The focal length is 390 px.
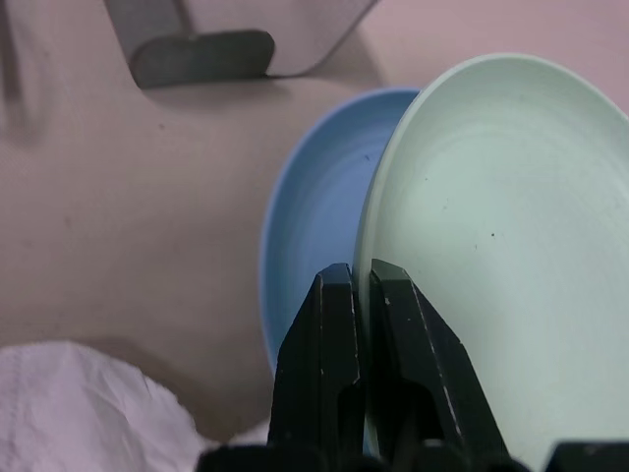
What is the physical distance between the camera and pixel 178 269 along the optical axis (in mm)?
135

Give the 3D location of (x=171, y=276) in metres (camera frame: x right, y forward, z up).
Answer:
(-0.048, 0.134, -0.014)

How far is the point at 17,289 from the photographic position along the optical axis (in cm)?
11.5

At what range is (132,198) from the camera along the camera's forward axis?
0.14 m

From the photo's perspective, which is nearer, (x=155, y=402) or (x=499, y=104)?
(x=155, y=402)

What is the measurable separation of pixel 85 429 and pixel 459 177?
0.457 ft

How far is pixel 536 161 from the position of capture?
6.17 inches

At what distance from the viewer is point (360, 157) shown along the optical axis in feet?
0.57

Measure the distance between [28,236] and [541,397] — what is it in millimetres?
179

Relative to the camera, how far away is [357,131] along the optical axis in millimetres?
173

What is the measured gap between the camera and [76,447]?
0.10 metres

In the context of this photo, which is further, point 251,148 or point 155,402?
point 251,148

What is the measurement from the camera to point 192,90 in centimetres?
15.7

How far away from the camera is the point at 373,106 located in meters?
0.18

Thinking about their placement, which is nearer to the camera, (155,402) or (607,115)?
(155,402)

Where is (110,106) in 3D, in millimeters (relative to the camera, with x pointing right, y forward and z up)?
(-74, 143, 49)

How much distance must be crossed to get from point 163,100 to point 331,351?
0.420 feet

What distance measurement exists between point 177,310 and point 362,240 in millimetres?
73

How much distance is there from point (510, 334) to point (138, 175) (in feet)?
0.48

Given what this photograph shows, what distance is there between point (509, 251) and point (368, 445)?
0.10 m

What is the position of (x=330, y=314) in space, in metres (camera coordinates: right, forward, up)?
(0.004, 0.074, -0.015)
